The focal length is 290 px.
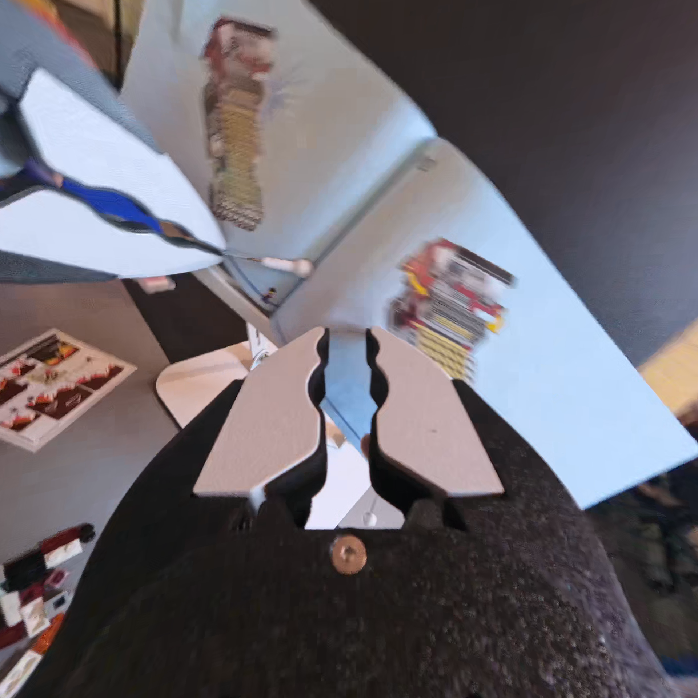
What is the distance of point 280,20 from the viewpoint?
152 mm

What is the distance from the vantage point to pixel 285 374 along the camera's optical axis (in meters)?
0.097

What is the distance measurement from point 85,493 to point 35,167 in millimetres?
211

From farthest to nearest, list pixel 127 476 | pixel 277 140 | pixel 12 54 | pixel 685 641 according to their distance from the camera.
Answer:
pixel 685 641
pixel 127 476
pixel 277 140
pixel 12 54

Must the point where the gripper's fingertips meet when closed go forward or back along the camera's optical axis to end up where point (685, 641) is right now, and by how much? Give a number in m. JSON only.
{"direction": "forward", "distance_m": 1.076}

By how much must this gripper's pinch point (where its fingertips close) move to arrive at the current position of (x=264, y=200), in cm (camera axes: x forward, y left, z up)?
(2.3, 4.8, 7.6)

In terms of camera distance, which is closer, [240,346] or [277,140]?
[277,140]

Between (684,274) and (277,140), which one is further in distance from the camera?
(277,140)

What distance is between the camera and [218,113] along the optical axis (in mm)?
174

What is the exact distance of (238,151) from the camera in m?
0.172

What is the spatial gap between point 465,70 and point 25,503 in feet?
1.174

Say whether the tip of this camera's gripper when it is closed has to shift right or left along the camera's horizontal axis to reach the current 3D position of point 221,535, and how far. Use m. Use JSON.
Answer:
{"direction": "left", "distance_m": 0.024}

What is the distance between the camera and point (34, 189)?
0.359 feet

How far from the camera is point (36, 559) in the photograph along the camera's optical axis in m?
0.178

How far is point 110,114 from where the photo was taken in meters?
0.114

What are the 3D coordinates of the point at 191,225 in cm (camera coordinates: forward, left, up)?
(15.4, 8.2, 6.5)

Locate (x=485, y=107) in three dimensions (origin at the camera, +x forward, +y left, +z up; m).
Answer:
(0.129, -0.060, 0.107)

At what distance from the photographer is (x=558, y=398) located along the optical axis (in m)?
0.125

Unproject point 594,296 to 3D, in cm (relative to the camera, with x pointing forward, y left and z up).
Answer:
(11.9, -10.0, 2.2)

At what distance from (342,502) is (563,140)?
0.298 m

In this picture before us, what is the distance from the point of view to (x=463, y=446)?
7.3 centimetres

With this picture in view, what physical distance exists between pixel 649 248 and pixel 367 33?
166mm

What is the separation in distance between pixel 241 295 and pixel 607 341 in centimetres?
18.3

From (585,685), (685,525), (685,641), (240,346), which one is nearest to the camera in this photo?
(585,685)

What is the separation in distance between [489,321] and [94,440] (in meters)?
0.300

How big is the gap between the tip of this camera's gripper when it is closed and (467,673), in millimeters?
119

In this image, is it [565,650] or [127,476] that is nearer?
[565,650]
